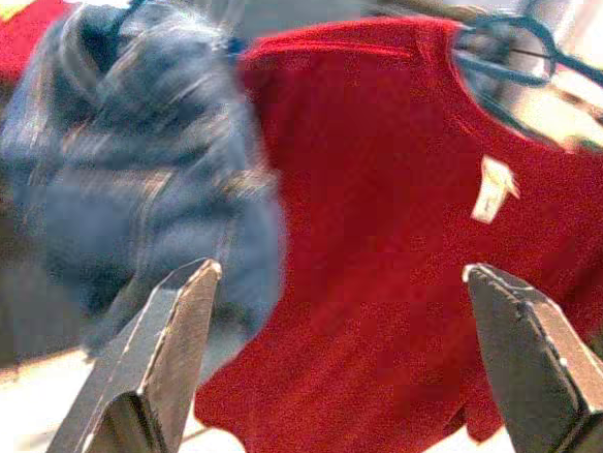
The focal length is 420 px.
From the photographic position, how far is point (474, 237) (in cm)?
35.7

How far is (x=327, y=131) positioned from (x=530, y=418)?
31.3cm

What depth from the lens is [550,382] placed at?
0.239ft

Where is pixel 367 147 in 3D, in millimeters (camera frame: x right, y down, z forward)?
(56, -68, 359)

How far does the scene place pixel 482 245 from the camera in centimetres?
36.0

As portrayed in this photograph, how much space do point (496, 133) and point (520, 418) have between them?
29.1 cm

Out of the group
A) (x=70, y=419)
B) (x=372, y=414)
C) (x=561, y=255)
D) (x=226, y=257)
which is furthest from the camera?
(x=372, y=414)

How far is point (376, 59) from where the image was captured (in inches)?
13.15

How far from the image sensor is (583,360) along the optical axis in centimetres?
7.2

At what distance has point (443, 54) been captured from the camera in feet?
1.020

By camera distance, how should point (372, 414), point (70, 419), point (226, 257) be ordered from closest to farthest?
point (70, 419) < point (226, 257) < point (372, 414)

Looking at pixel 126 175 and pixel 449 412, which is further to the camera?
pixel 449 412

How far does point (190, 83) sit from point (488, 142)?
0.231m

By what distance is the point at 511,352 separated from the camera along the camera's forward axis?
87mm

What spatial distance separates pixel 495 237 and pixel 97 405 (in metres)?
0.351

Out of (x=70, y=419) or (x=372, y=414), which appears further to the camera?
(x=372, y=414)

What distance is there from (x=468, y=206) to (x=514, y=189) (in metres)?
0.039

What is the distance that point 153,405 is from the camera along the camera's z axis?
0.236 ft

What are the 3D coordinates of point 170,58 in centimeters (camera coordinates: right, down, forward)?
(-8.6, -11.0, 27.4)

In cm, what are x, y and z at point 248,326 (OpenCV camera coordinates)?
(-3.7, 6.9, 29.4)

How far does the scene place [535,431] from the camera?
3.05 inches

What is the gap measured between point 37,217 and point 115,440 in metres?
0.293

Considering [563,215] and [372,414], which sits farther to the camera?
[372,414]
